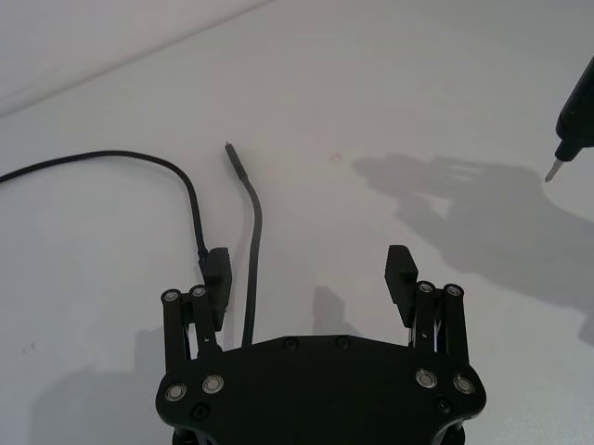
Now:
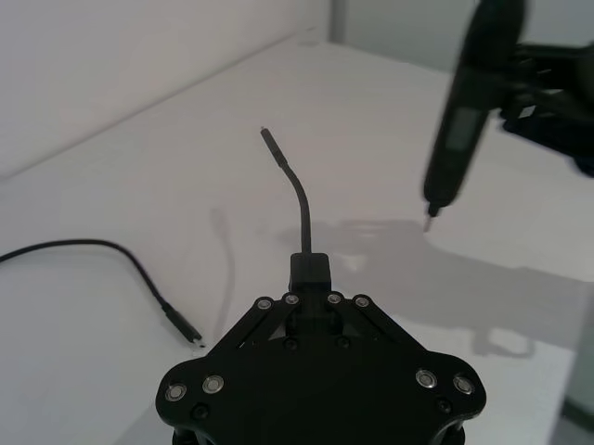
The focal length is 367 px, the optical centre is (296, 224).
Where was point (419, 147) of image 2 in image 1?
[549, 81]
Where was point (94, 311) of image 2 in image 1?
[153, 218]
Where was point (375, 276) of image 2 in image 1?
[464, 226]
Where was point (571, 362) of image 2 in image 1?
out of view
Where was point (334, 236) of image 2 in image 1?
[421, 174]
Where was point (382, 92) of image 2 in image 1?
[511, 11]
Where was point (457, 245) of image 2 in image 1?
[581, 203]
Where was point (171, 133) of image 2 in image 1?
[254, 46]
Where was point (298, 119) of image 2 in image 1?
[398, 39]
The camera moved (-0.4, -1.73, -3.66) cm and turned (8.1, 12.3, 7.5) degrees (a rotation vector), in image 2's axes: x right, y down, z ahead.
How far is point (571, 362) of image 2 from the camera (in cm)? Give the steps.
In image 1: out of view, so can't triangulate
Depth by eye ≈ 25.6 cm
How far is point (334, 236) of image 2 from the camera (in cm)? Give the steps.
In image 1: (421, 174)
Lens distortion: small
Corrected for the turn = (421, 174) rotated by (-8.1, -12.3, -7.5) degrees = (333, 217)
Parallax in y = 217 − 236 = -19 px
Pixels from centre = 217 − 224 = -7 px
Depth = (focal length × move down − pixels from centre × move ahead) / parallax = (367 × (-1.73) − (-7) × (-3.66)) / (-19) = (-634.91 − 25.62) / (-19) = -660.53 / (-19) = 34.8 cm
